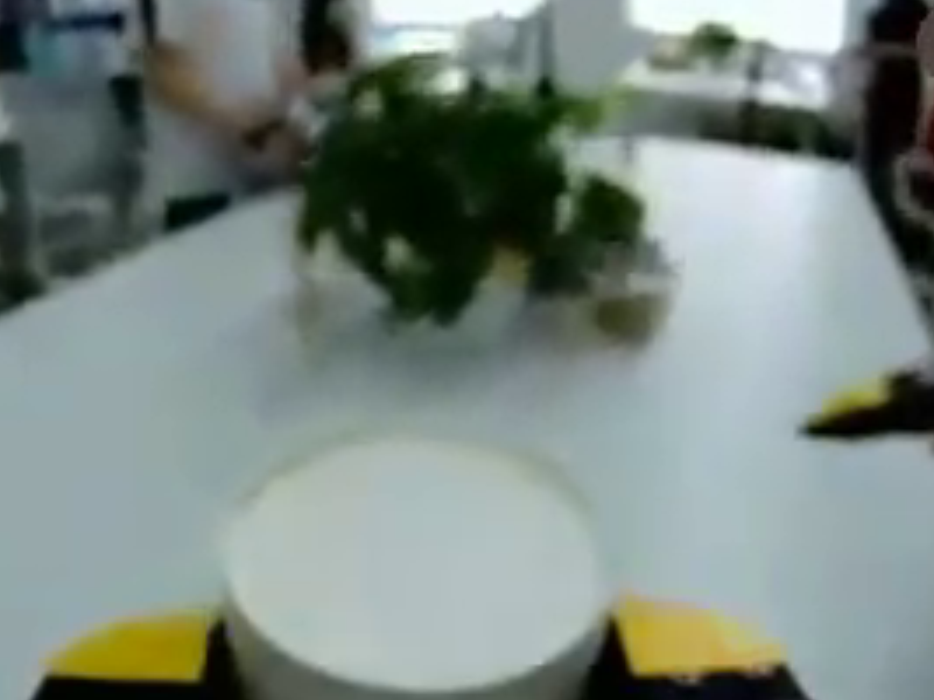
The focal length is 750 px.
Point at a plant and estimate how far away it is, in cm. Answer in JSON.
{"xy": [453, 183], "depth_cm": 68.7}
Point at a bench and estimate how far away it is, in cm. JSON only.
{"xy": [5, 488], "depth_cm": 60.7}
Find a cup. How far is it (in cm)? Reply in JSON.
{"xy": [411, 684], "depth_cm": 7.3}
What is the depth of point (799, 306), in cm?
91.0
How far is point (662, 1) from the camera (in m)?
4.986
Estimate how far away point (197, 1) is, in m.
1.355
